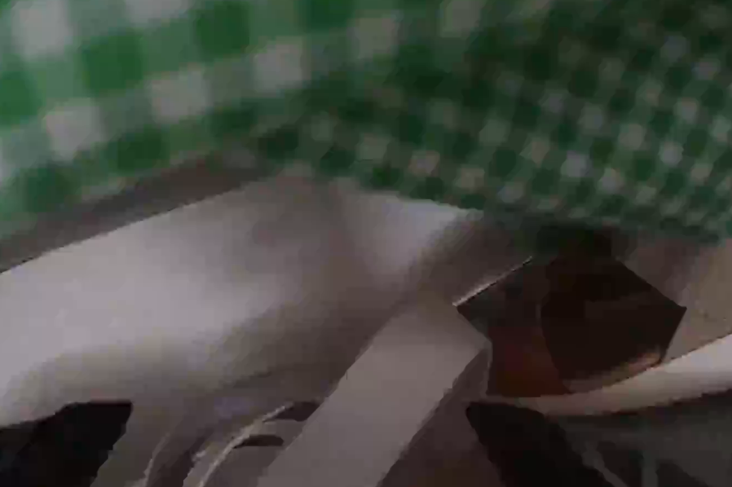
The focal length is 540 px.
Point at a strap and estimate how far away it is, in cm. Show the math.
Position in the image: (427, 355)
Endpoints: (316, 411), (389, 469)
Size in the image = sqrt((389 - 316)^2 + (469 - 411)^2) = 93 px
Physical size ≈ 1.6 cm
Distance = focal length * physical size / size in the image = 540 * 1.6 / 93 = 9.3 cm
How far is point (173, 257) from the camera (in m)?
0.34
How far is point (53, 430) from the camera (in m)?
0.09
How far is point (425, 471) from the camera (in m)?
0.14
